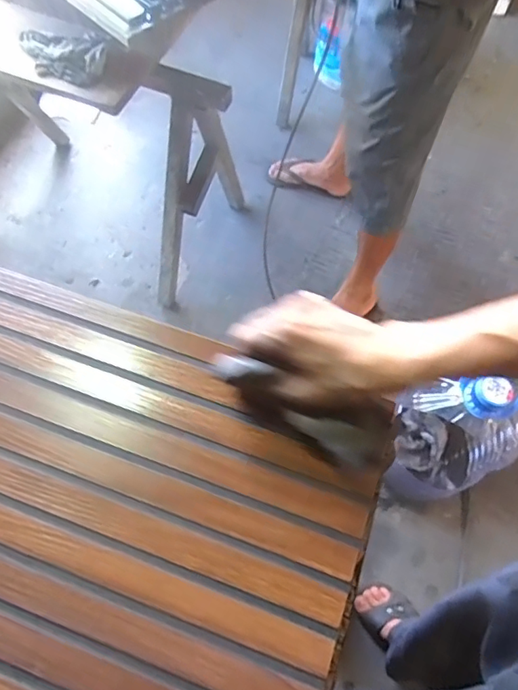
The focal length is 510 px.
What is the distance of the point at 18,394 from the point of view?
0.433 m

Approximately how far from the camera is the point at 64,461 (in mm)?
410

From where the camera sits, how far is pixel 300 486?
40.7cm

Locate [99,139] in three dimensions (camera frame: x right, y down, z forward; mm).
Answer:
(-501, -645, 1611)

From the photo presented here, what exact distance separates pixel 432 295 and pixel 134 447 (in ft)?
4.030

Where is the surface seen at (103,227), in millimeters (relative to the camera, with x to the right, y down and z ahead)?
(-452, -342, 1493)

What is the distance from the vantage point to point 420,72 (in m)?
0.832

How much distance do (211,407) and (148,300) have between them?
3.388ft

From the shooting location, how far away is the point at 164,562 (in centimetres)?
37.8

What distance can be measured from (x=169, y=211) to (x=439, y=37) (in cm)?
66.6

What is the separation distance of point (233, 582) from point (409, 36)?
80.7 cm

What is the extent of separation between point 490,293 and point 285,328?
1304mm

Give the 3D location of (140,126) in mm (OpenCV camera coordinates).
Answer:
(-370, -679, 1596)

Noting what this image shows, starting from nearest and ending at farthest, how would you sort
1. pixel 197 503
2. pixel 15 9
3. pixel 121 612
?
pixel 121 612 < pixel 197 503 < pixel 15 9

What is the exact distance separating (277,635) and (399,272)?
4.080 ft

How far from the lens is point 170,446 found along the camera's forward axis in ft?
1.370

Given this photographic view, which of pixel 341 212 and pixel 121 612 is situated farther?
pixel 341 212

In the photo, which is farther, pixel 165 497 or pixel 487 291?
pixel 487 291

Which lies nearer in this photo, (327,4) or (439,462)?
(439,462)

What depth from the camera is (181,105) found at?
1.085 metres

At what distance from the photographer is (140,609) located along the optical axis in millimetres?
363

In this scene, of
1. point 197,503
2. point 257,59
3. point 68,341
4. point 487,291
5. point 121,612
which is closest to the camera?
point 121,612

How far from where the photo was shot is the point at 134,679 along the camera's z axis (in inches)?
13.53
